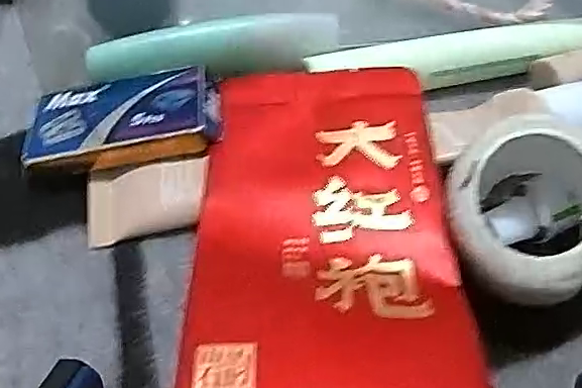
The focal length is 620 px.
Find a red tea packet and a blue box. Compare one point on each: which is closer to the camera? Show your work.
Red tea packet: pixel (341, 344), depth: about 10.6 cm
Blue box: pixel (124, 121), depth: about 14.5 cm
Compare the depths: 10.6 < 14.5
Closer to the camera: red tea packet
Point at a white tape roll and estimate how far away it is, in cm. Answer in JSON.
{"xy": [543, 212], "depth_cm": 14.0}
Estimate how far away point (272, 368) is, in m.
0.100
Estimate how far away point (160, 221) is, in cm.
14.0
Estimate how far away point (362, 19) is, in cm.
18.1
